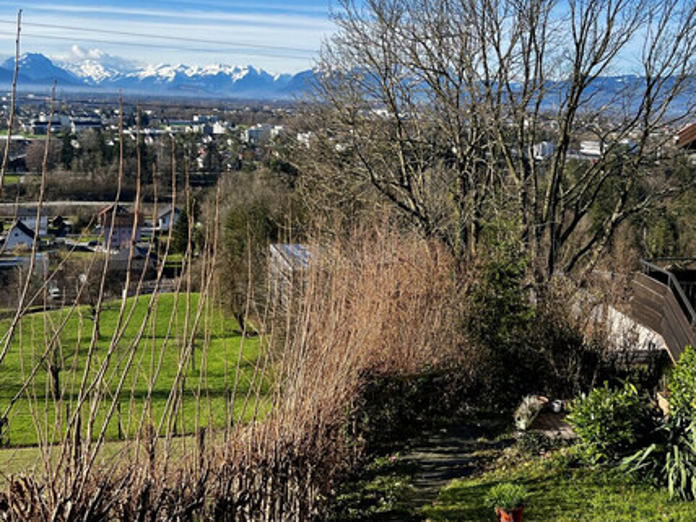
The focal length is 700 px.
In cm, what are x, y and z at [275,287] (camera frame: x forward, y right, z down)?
(896, -93, 33)

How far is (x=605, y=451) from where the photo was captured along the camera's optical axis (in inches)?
342

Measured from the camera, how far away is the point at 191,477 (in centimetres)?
487

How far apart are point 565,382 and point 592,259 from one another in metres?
9.60

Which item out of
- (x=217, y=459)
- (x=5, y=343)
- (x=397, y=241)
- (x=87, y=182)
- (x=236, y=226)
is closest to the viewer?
(x=5, y=343)

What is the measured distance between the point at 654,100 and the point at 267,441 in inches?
677

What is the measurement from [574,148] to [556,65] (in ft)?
11.8

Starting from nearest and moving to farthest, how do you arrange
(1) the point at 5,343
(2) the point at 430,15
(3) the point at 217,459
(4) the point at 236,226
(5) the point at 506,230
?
(1) the point at 5,343 < (3) the point at 217,459 < (5) the point at 506,230 < (2) the point at 430,15 < (4) the point at 236,226

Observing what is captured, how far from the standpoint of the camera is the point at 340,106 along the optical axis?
19885mm

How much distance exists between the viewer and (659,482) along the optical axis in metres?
8.25

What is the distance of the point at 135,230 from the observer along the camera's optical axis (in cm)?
387

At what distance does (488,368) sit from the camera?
41.6ft

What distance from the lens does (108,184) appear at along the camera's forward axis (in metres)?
7.37

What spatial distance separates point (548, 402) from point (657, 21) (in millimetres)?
11911

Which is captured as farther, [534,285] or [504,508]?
[534,285]

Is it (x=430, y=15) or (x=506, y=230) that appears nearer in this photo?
(x=506, y=230)

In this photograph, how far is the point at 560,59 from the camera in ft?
59.4

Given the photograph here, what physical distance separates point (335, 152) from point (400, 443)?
11492mm

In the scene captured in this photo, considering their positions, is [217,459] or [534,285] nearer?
[217,459]

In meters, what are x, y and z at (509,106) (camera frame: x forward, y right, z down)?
(18.45, 4.30, -4.12)

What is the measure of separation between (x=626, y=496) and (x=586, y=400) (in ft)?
4.39

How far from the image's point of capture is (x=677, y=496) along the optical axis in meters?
7.94

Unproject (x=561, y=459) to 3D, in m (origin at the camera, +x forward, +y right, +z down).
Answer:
(9.17, 2.74, 2.54)
